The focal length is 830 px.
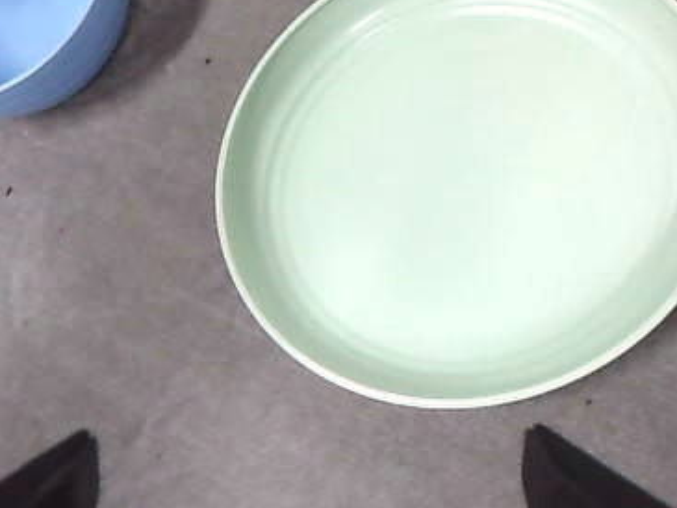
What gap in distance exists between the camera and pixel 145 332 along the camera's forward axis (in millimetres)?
374

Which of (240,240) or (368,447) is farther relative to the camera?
(240,240)

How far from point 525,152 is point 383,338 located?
0.316 feet

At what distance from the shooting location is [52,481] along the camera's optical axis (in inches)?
4.03

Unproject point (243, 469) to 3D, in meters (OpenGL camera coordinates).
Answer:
(-0.038, -0.088, -0.338)

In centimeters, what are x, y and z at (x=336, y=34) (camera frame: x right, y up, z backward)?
(-0.1, 10.0, -37.9)

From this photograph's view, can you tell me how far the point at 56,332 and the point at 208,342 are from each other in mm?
79

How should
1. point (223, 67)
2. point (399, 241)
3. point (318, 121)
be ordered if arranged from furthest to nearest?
point (223, 67) → point (318, 121) → point (399, 241)

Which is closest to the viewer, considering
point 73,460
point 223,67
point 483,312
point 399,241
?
point 73,460

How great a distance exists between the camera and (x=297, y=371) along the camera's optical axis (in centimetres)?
34.7

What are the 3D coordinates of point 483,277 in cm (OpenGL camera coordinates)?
(5.7, -0.9, -33.2)

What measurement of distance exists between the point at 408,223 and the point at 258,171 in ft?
0.237

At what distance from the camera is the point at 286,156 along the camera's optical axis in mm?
375

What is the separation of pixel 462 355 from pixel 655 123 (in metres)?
0.117

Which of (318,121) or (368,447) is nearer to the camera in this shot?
(368,447)

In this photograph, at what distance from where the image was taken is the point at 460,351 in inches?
12.74

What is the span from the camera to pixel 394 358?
0.329 m

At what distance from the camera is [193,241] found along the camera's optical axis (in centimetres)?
38.3

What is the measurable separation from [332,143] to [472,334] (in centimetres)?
10.8

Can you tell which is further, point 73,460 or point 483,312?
point 483,312

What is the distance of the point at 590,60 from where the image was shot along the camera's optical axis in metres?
0.349

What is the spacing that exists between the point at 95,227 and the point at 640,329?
25.1 centimetres

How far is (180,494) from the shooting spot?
0.342 metres
